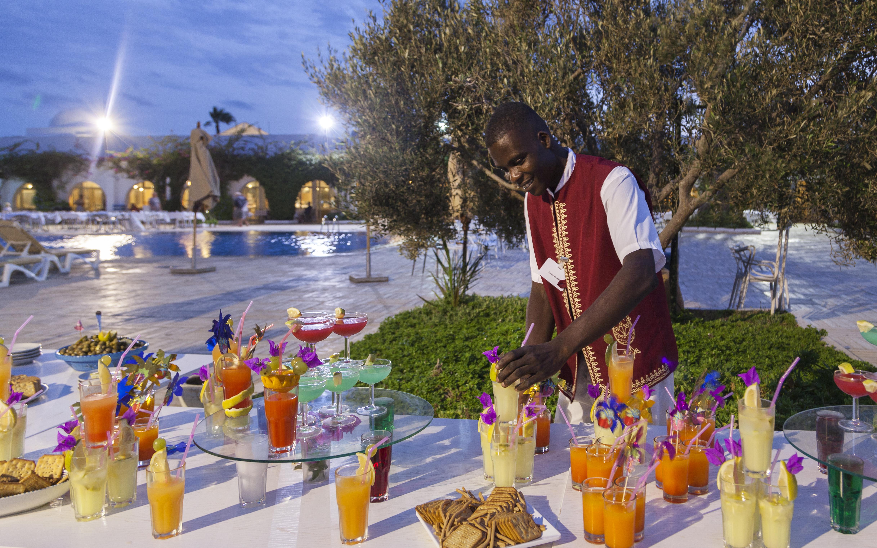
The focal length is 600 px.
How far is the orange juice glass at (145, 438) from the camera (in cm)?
185.8
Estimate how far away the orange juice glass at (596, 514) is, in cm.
132.7
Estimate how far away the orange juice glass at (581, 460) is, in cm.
159.9
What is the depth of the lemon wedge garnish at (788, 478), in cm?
121.6
